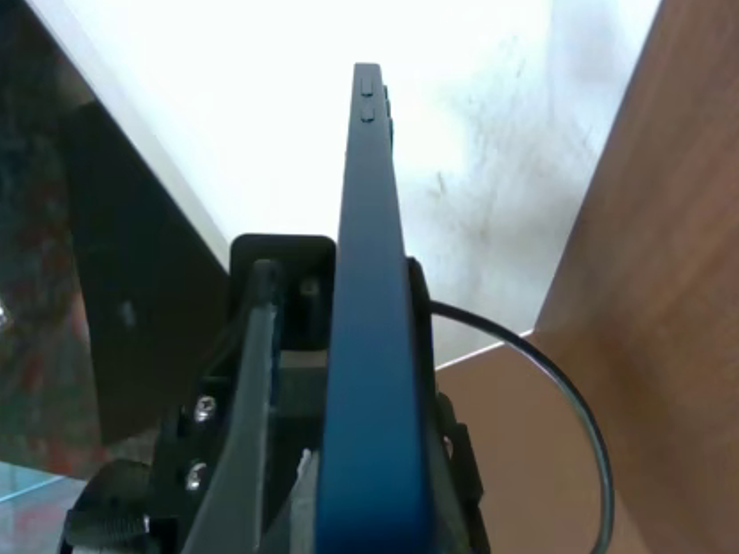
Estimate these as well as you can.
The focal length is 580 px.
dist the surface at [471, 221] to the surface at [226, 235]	262 millimetres
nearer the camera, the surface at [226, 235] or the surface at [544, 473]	the surface at [226, 235]
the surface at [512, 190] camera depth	584 millimetres
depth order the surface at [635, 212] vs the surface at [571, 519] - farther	the surface at [571, 519]
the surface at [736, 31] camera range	354 millimetres
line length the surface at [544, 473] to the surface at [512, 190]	478 millimetres
